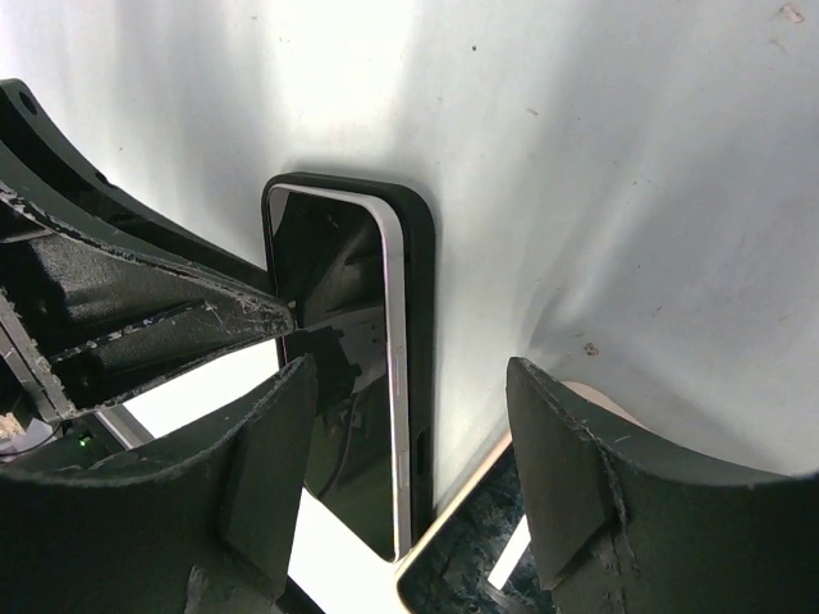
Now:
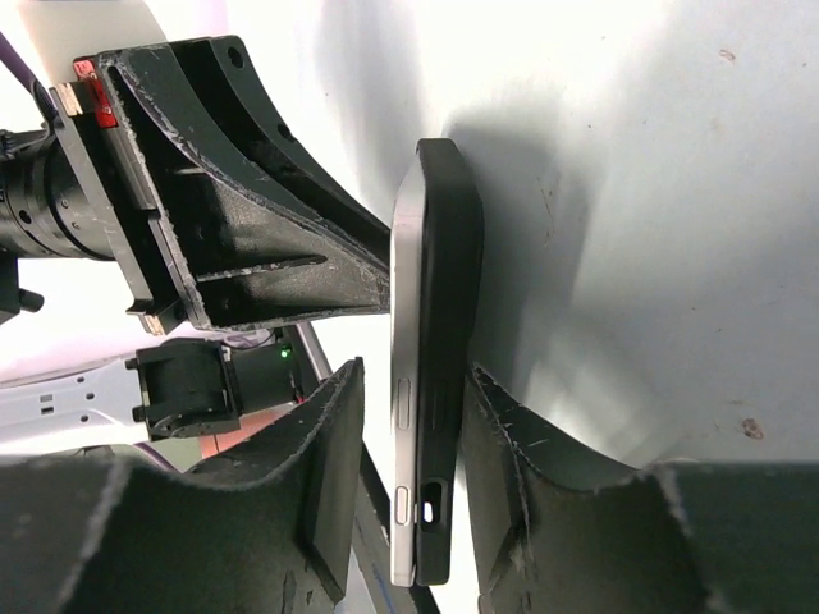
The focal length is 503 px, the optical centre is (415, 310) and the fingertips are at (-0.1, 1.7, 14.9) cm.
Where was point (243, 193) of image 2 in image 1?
[107, 250]
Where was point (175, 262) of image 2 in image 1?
[18, 348]
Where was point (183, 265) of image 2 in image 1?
[30, 348]
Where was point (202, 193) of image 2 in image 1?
[34, 262]
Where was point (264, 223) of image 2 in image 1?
[123, 281]
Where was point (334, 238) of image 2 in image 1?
[211, 278]
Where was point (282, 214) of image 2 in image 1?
[154, 264]
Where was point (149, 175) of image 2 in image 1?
out of view
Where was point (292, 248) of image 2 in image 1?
[161, 300]
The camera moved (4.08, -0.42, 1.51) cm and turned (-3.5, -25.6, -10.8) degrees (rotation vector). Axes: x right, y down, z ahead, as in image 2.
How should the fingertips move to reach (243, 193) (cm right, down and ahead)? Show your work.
Same point in image 1: (107, 250)
Lens distortion: small
Without the rotation = (107, 250) rotated by (3.5, 25.6, 10.8) degrees = (377, 199)
Shift in x = 377 - 243 = 134 px
Pixels from centre = 377 - 415 = -38 px
Depth = (focal length * move right - pixels from centre * move ahead) / shift = (503 * 4.08 - (-38) * 1.51) / 134 = (2052.24 - (-57.38)) / 134 = 2109.62 / 134 = 15.7 cm
Right of the camera = (x - centre x) * depth / focal length = (243 - 415) * 15.7 / 503 = -5.4 cm
Down from the camera = (y - centre y) * depth / focal length = (193 - 310) * 15.7 / 503 = -3.7 cm
Offset = (right, down, depth) - fingertips = (-5.4, -3.7, 15.7) - (-0.1, 1.7, 14.9) = (-5.3, -5.4, 0.8) cm
Is that point where the fingertips would close? no
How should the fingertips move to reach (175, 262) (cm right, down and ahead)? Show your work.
Same point in image 1: (18, 348)
Lens distortion: small
Without the rotation = (18, 348) rotated by (3.5, 25.6, 10.8) degrees = (303, 271)
Shift in x = 303 - 175 = 128 px
Pixels from centre = 303 - 415 = -112 px
Depth = (focal length * move right - pixels from centre * move ahead) / shift = (503 * 4.08 - (-112) * 1.51) / 128 = (2052.24 - (-169.12)) / 128 = 2221.36 / 128 = 17.4 cm
Right of the camera = (x - centre x) * depth / focal length = (175 - 415) * 17.4 / 503 = -8.3 cm
Down from the camera = (y - centre y) * depth / focal length = (262 - 310) * 17.4 / 503 = -1.7 cm
Offset = (right, down, depth) - fingertips = (-8.3, -1.7, 17.4) - (-0.1, 1.7, 14.9) = (-8.2, -3.4, 2.5) cm
Is that point where the fingertips would close? no
